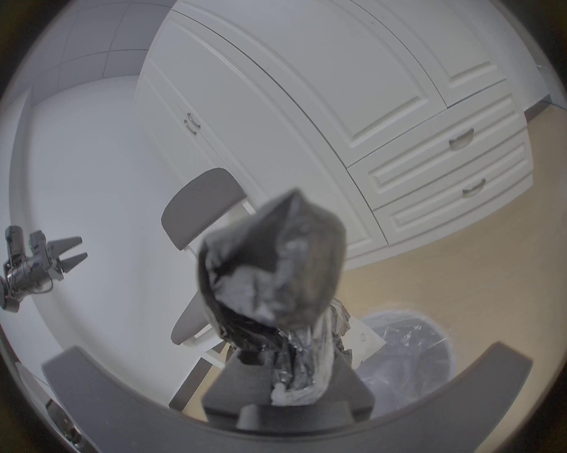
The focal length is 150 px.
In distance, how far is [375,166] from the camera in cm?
43.1

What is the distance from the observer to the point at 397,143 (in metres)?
0.362

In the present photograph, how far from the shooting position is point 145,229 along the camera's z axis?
2.505 feet

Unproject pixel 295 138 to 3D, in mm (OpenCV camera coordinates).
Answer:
(43, -305, 483)

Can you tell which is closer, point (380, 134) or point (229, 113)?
point (380, 134)

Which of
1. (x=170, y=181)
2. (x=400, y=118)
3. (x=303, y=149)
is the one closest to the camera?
(x=400, y=118)

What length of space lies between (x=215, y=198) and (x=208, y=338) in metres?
0.497

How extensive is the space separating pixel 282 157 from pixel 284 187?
121 millimetres

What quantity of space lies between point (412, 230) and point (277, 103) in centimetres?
67.9

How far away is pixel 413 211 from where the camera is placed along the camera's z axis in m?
0.449

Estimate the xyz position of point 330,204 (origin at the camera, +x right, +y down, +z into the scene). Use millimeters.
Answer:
(181, -85, 571)

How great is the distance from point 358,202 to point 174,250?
107.2cm

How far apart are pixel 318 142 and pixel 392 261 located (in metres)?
0.574

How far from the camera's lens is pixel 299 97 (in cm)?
40.1

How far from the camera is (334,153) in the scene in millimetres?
464

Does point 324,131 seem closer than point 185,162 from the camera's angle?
Yes

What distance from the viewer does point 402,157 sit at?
1.232 feet

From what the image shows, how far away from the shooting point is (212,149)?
0.632m

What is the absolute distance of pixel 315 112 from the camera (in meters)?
0.412

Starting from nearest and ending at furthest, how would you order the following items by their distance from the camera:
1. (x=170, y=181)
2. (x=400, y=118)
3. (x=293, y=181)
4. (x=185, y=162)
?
(x=400, y=118) < (x=293, y=181) < (x=185, y=162) < (x=170, y=181)

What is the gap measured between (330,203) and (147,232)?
107.0 cm

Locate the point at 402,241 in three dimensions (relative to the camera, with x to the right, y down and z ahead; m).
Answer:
(0.492, 0.064, 0.533)

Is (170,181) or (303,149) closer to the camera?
(303,149)
